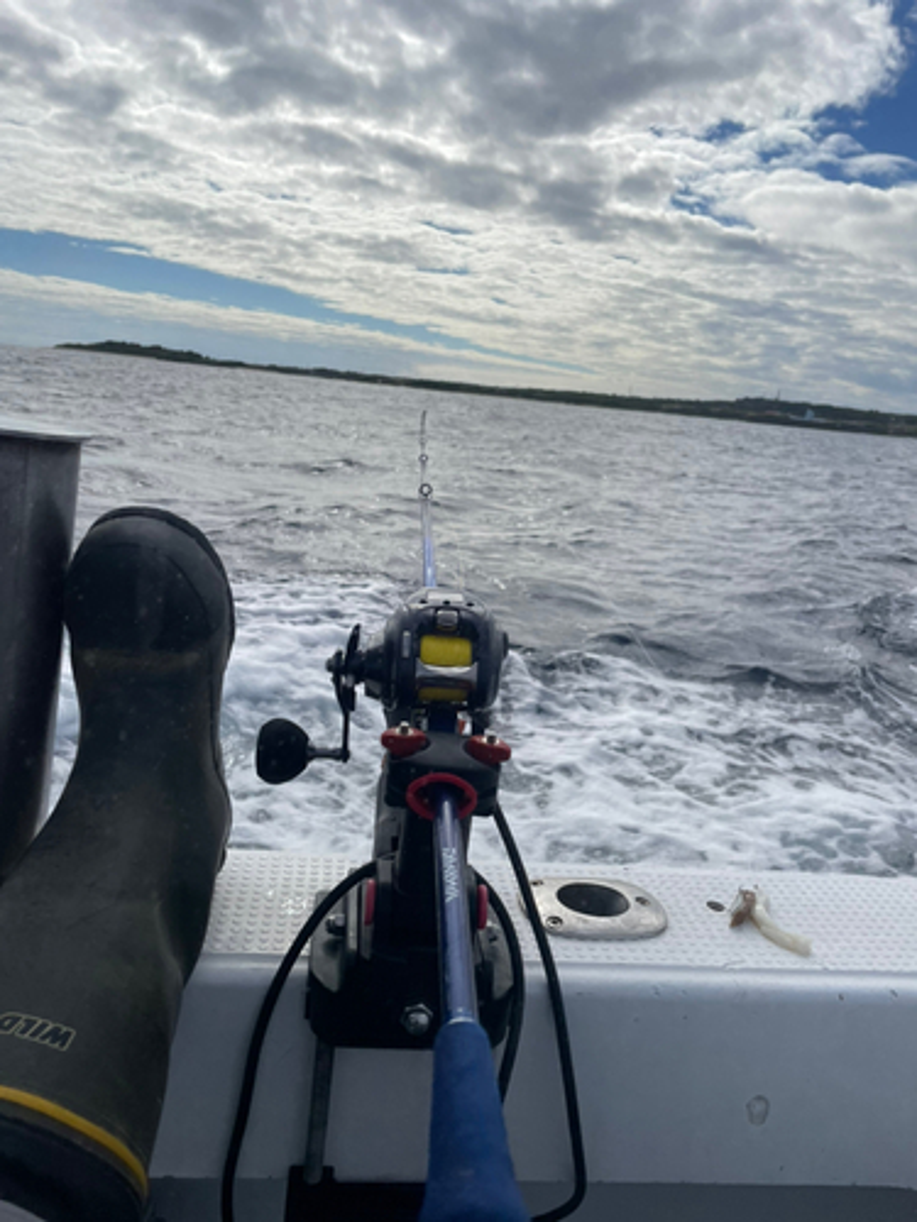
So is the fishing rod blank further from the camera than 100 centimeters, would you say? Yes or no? Yes.
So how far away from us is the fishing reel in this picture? 96 centimeters.
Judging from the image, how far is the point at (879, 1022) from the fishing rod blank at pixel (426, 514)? 116 centimeters.
